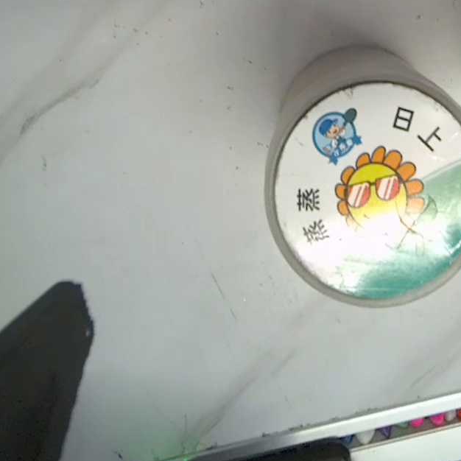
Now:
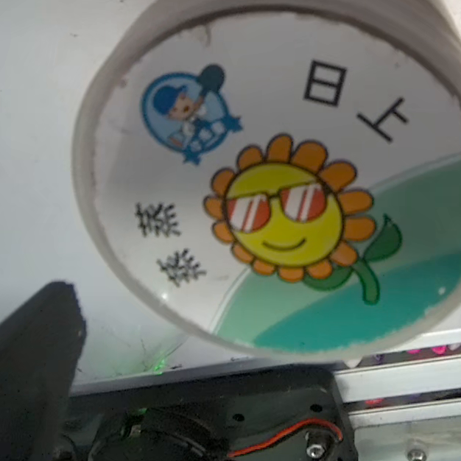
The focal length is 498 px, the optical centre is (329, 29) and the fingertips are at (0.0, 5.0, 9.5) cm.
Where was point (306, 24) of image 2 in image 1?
[397, 89]
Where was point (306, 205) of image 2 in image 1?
[389, 189]
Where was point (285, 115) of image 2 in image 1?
[383, 135]
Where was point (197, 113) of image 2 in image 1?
[340, 134]
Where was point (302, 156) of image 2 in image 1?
[389, 159]
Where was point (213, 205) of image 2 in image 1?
[340, 189]
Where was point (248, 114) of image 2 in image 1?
[365, 135]
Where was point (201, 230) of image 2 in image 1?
[331, 206]
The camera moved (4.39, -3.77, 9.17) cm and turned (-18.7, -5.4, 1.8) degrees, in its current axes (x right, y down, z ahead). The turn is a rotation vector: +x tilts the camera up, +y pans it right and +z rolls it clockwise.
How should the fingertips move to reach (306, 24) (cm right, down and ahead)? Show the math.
Match in image 1: (397, 89)
Lens distortion: small
With the camera's turn undone = (397, 89) rotated by (18.7, 5.4, -1.8) degrees = (447, -79)
Disparity in x = 447 - 306 = 141 px
Pixels from centre = 447 - 329 = 118 px
Depth = (focal length × move right - pixels from centre × move ahead) / disparity = (498 × 4.39 - 118 × 9.17) / 141 = (2186.22 - 1082.06) / 141 = 1104.16 / 141 = 7.8 cm
Right of the camera = (x - centre x) × depth / focal length = (306 - 329) × 7.8 / 498 = -0.4 cm
Down from the camera = (y - centre y) × depth / focal length = (24 - 29) × 7.8 / 498 = -0.1 cm
Offset = (right, down, depth) - fingertips = (-0.4, -0.1, 7.8) - (0.0, 5.0, 9.5) = (-0.4, -5.1, -1.7) cm
Would closing now pinch that exact spot? no
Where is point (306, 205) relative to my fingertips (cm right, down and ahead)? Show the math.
Match in image 1: (389, 189)
Lens distortion: small
With the camera's turn undone = (389, 189) rotated by (18.7, 5.4, -1.8) degrees = (436, 20)
Disparity in y = 20 - 205 = -185 px
Pixels from centre = 20 - 29 = -9 px
Depth = (focal length × move down - pixels from centre × move ahead) / disparity = (498 × (-3.77) - (-9) × 9.17) / (-185) = (-1877.46 - (-82.53)) / (-185) = -1794.93 / (-185) = 9.7 cm
Right of the camera ≈ -0.5 cm
Down from the camera ≈ 3.2 cm
Offset = (right, down, depth) - fingertips = (-0.5, 3.2, 9.7) - (0.0, 5.0, 9.5) = (-0.5, -1.8, 0.2) cm
Would closing now pinch that exact spot? maybe
